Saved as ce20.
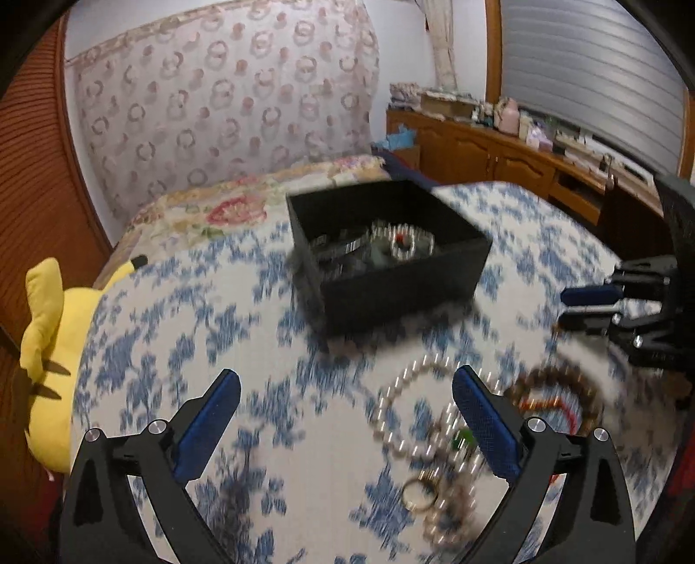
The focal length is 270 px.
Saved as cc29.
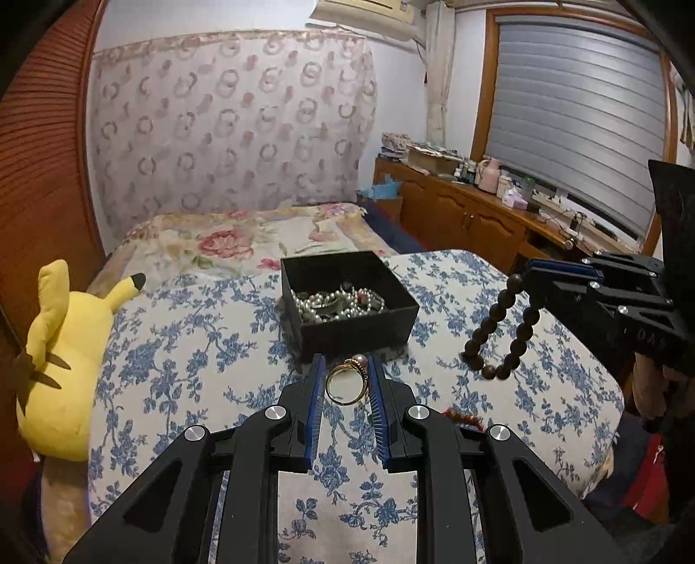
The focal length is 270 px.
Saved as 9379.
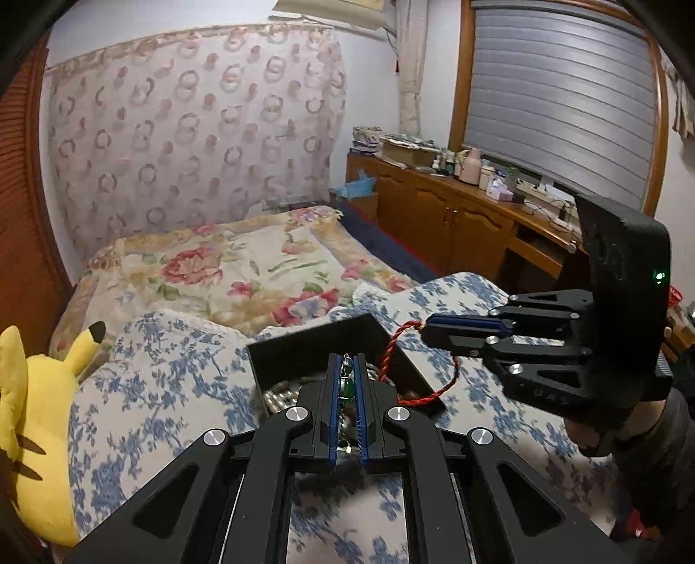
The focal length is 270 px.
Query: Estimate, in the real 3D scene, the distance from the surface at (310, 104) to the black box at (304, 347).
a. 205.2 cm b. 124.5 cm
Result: a
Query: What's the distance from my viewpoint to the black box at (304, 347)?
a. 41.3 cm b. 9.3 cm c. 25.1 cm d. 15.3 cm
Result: c
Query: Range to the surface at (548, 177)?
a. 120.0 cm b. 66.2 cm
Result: a
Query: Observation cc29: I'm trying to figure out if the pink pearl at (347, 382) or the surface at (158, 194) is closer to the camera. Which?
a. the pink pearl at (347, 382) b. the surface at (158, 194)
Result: a
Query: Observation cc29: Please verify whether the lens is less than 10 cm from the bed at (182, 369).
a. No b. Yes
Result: a
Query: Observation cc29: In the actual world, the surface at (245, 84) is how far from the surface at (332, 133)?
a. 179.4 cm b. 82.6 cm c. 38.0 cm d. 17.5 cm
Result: b
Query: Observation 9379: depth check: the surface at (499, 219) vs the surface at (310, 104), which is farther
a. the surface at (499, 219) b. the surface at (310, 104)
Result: b
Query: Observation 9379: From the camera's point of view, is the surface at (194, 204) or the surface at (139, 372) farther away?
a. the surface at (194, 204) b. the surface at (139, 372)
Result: a
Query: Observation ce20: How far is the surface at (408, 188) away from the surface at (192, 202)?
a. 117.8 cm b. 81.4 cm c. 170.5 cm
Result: a
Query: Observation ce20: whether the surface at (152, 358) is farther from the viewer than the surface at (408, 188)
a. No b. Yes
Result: a
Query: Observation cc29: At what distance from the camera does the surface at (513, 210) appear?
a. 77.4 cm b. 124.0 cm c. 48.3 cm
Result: b
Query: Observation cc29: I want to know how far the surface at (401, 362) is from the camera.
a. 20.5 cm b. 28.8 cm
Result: b
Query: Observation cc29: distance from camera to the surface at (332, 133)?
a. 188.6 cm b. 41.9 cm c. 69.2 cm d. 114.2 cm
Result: a
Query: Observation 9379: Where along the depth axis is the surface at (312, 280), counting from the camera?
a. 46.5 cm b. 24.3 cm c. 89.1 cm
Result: c
